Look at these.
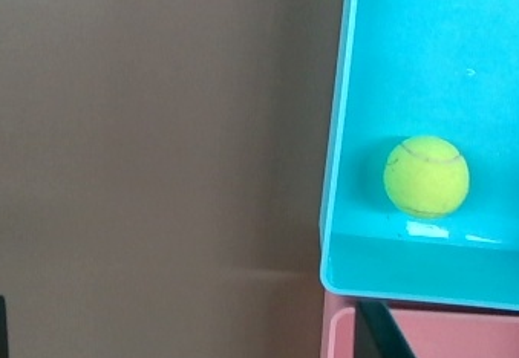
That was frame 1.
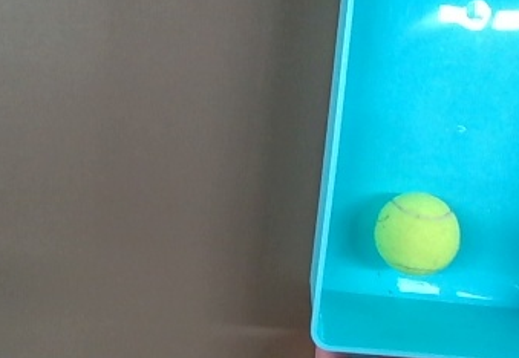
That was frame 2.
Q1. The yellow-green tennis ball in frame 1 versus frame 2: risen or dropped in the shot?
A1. risen

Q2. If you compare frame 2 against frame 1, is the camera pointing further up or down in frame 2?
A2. up

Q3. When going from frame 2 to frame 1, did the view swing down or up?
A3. down

